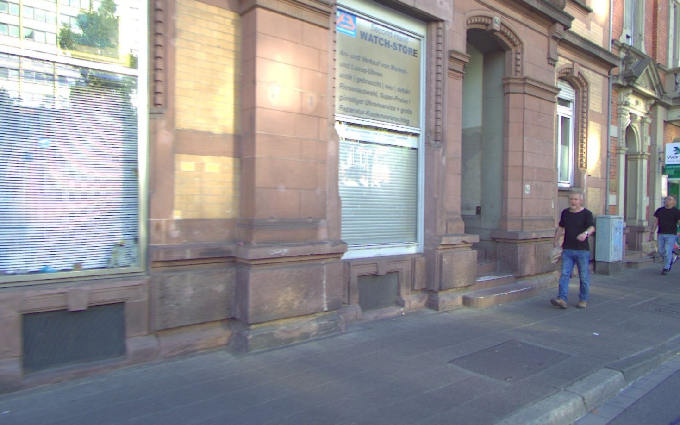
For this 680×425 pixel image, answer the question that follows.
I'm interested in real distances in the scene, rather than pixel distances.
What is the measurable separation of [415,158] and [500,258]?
8.84 ft

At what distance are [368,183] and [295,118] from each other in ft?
5.17

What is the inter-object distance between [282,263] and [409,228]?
8.21 ft

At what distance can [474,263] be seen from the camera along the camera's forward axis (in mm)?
6974

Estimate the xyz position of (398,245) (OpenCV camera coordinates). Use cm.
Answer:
(78, 43, 633)

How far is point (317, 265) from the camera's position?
4.92m

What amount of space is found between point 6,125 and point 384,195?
428 cm

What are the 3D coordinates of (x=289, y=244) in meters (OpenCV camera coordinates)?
(-0.52, 0.31, 4.62)

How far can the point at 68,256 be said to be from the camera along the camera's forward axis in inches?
154

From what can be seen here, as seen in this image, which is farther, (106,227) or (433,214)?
(433,214)

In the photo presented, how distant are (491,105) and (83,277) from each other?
7.14 metres

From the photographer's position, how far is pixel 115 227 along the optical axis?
4.15 metres

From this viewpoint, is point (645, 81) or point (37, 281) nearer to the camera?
point (37, 281)

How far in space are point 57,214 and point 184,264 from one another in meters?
1.18

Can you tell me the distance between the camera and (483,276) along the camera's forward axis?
288 inches

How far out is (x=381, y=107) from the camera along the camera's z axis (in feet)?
19.8

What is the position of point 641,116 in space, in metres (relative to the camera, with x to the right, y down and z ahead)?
(7.65, -2.36, 12.40)

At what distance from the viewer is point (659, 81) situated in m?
12.6

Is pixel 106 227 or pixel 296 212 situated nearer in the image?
pixel 106 227

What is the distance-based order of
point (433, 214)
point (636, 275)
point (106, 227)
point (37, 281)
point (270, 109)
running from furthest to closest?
point (636, 275), point (433, 214), point (270, 109), point (106, 227), point (37, 281)

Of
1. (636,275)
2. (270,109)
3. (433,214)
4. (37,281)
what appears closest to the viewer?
(37,281)

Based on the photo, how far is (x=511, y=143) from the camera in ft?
26.4

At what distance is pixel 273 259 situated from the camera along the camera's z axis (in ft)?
15.1
